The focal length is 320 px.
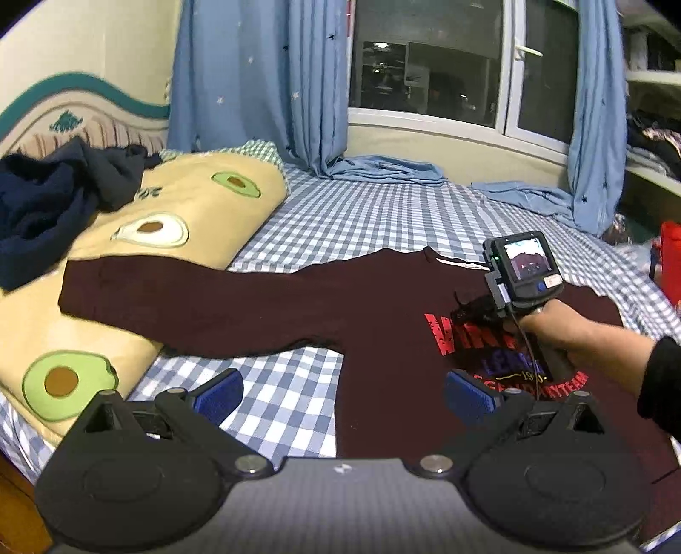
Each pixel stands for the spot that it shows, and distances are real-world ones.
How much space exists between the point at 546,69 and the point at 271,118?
141.3 cm

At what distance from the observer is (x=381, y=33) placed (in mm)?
1158

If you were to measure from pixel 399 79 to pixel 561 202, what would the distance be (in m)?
0.970

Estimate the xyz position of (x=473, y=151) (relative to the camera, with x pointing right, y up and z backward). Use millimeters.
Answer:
(619, 686, -1308)

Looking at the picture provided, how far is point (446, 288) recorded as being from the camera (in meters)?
0.575

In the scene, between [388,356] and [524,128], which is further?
[524,128]

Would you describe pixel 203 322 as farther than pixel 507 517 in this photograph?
Yes

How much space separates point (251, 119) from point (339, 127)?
44.8 cm

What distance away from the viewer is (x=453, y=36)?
1.102m

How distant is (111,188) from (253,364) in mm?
516

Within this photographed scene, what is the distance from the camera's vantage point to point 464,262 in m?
0.678

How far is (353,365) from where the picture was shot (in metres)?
0.404

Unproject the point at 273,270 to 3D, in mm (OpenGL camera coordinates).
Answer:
(-139, 49, -614)

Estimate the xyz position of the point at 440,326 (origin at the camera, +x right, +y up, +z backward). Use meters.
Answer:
(0.152, -0.048, -0.483)

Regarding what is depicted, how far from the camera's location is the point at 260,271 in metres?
0.613

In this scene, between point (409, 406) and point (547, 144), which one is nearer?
point (409, 406)

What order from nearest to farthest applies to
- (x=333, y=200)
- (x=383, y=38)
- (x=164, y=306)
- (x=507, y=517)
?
(x=507, y=517) < (x=164, y=306) < (x=333, y=200) < (x=383, y=38)

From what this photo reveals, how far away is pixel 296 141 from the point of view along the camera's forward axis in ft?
4.171

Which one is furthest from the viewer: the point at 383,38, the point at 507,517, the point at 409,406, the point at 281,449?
the point at 383,38

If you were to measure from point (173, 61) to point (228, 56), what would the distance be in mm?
315

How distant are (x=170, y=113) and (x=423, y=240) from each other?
141.3 cm

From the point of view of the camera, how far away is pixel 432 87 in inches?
50.20

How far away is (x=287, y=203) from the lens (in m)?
0.981
